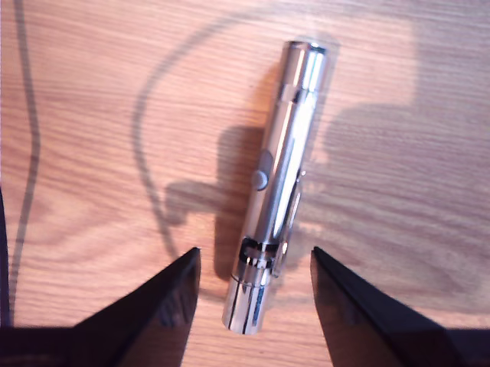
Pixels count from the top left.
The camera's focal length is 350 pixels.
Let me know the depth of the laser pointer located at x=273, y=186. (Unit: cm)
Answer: Roughly 12.6 centimetres
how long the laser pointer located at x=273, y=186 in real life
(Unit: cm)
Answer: Roughly 11.3 centimetres
